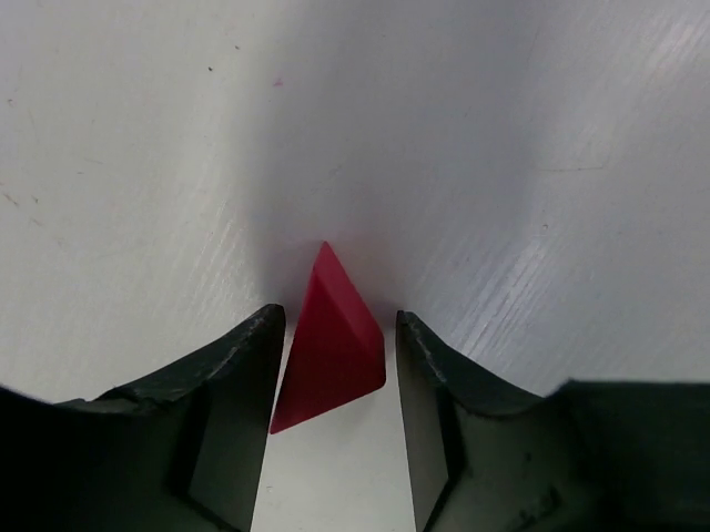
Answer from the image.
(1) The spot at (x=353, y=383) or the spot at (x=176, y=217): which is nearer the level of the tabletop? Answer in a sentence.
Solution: The spot at (x=176, y=217) is lower.
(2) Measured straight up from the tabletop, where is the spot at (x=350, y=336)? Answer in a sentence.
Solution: It's 27 millimeters up.
